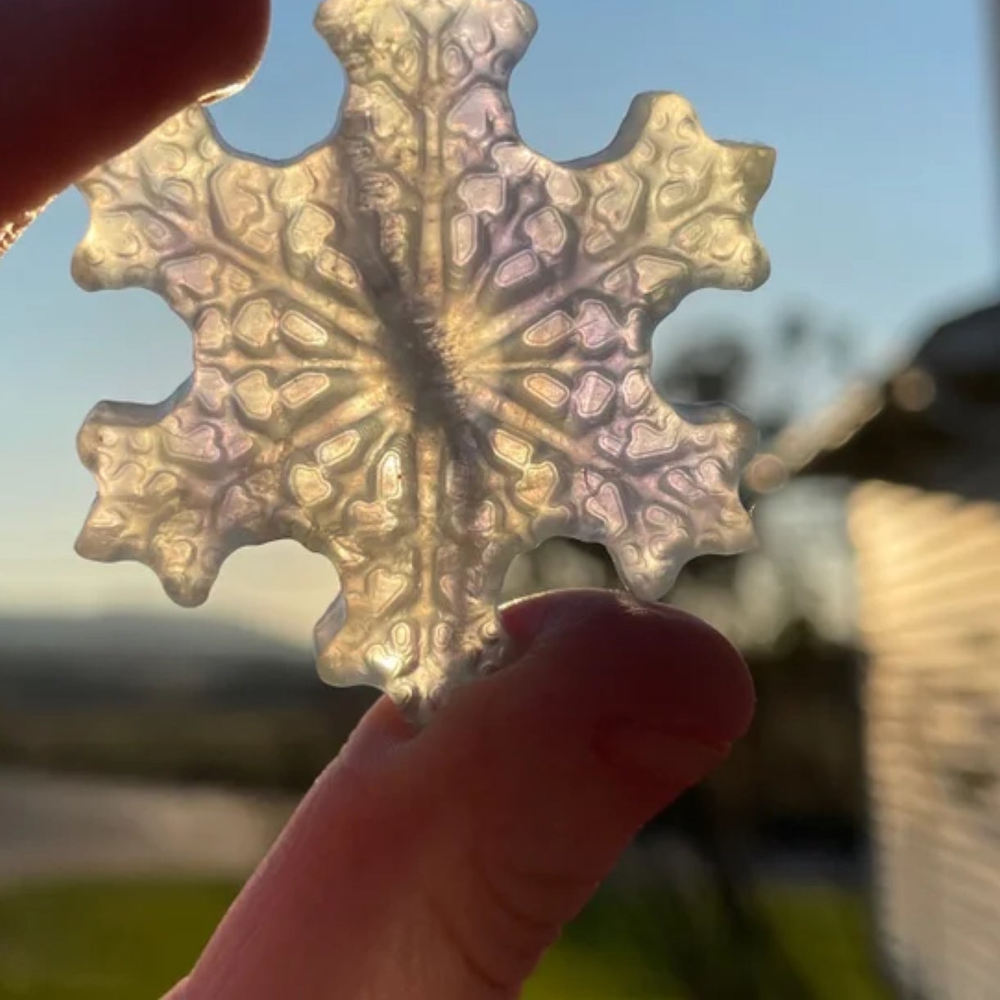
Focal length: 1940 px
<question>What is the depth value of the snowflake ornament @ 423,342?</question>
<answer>14.0 cm</answer>
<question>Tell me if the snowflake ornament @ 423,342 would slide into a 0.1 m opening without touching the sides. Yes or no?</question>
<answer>Yes</answer>
